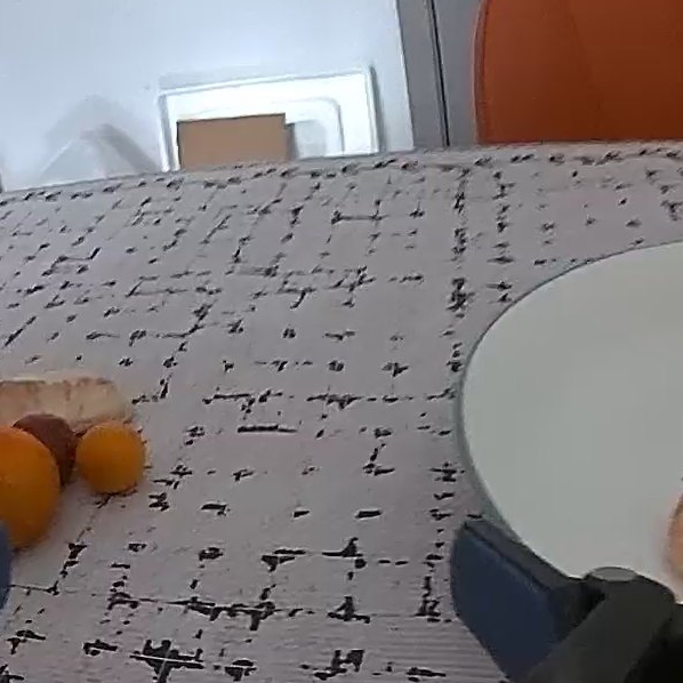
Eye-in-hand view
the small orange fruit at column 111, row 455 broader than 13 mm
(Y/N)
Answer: Y.
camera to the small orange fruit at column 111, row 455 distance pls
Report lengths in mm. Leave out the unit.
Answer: 276
